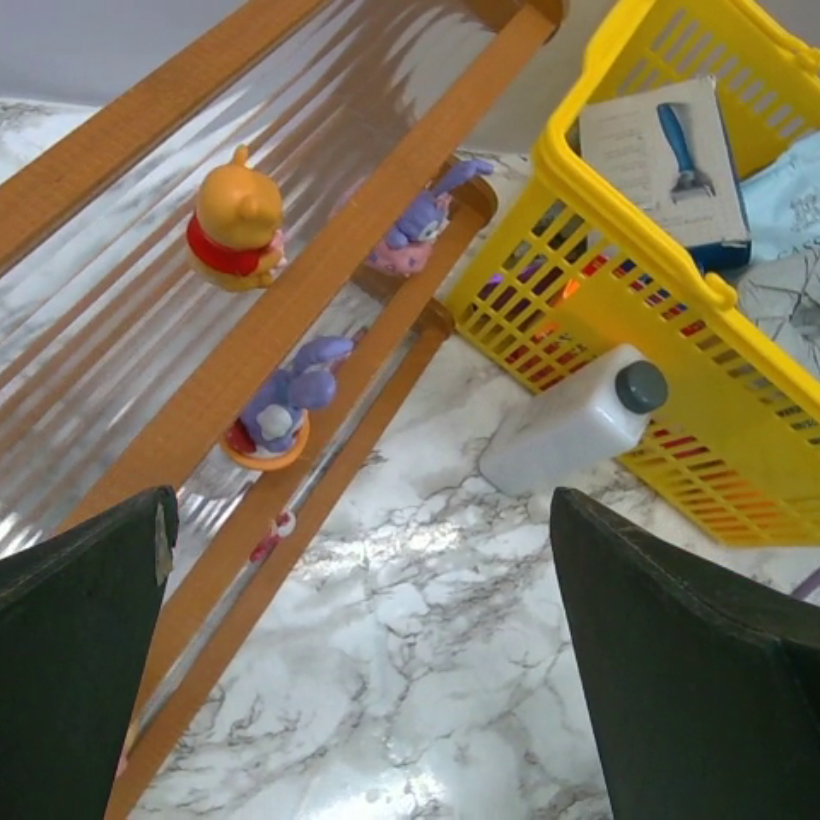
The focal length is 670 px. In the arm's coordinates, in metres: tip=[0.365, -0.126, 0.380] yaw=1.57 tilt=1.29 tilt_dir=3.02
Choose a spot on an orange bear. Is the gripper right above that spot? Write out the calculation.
Orange bear: pixel (234, 221)
Where the gripper would land: (215, 606)
Error right in the image ~ -0.031 m (measured parallel to the ground, though from here the point appears right of the landing spot)
Error up in the image ~ 0.091 m
Image right, in the arm's axes = (cos(yaw), sin(yaw)) = (cos(1.57), sin(1.57)) = (0.001, 1.000)
Image up, in the arm's axes = (-sin(yaw), cos(yaw)) = (-1.000, 0.001)
Move = error right * image right + error up * image up = -0.031 * (0.001, 1.000) + 0.091 * (-1.000, 0.001) = (-0.091, -0.031) m
Target = tip + move = (0.365, -0.126) + (-0.091, -0.031) = (0.274, -0.157) m
Length of the move = sqrt((-0.091)**2 + (-0.031)**2) = 0.096 m
Lined up (within 0.02 m)? 0.096 >= 0.02, so no
